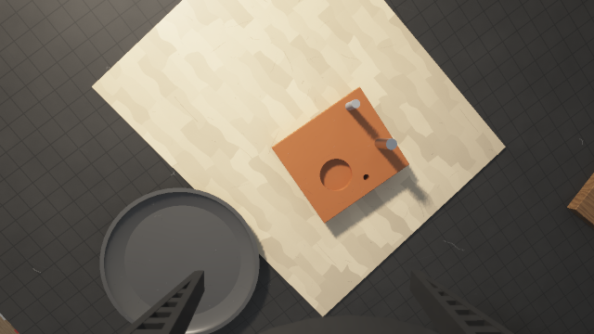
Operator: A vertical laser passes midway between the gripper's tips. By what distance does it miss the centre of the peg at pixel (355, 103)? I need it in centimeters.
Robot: 9.8
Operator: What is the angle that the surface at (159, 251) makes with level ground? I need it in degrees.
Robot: 0
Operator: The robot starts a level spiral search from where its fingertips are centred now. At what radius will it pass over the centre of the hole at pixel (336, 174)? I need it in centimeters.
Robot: 4.8
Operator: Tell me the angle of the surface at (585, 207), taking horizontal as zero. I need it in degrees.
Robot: 1
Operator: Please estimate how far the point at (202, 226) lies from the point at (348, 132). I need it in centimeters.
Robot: 15.7
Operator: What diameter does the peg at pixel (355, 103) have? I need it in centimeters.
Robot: 0.7
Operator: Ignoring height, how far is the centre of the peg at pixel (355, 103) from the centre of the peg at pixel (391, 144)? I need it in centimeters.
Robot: 4.3
